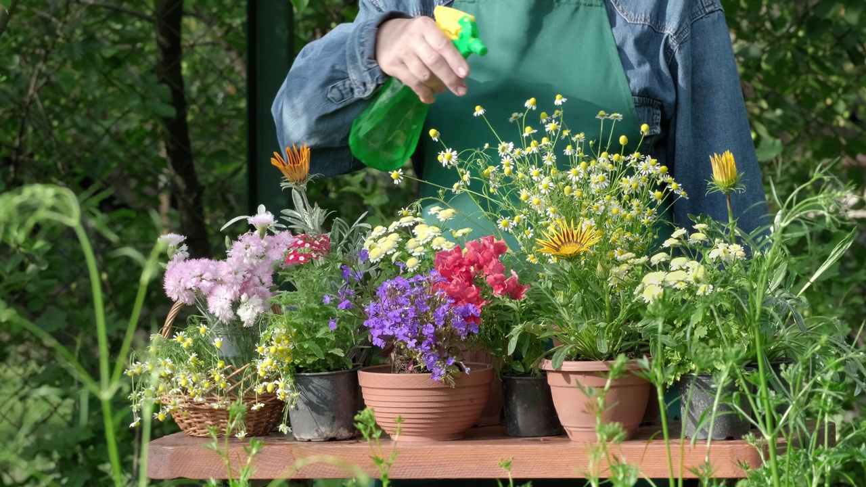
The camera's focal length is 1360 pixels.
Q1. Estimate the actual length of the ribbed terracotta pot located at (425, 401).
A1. 0.14 m

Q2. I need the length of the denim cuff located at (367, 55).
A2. 0.10 m

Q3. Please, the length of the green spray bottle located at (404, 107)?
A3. 0.23 m

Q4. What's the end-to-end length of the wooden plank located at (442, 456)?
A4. 0.66 m

